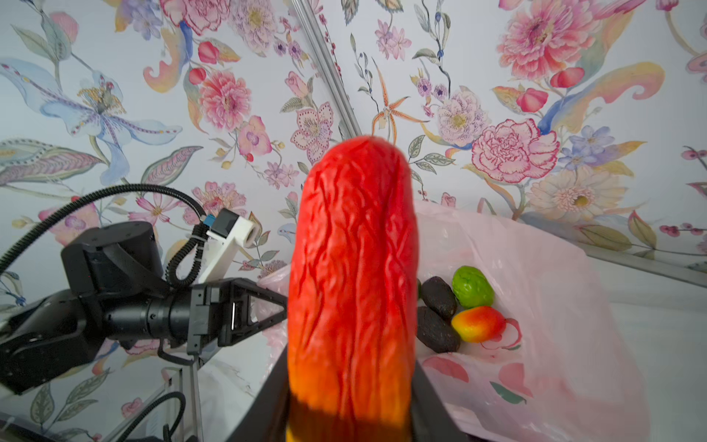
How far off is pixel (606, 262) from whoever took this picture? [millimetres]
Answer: ~413 millimetres
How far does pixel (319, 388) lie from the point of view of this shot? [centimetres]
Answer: ~5.8 centimetres
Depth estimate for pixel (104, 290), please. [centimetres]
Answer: ~25.5 centimetres
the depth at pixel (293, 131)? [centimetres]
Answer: ~73.0 centimetres
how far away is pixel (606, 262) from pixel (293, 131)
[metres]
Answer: ~0.734 metres
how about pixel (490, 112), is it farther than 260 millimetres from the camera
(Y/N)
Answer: Y
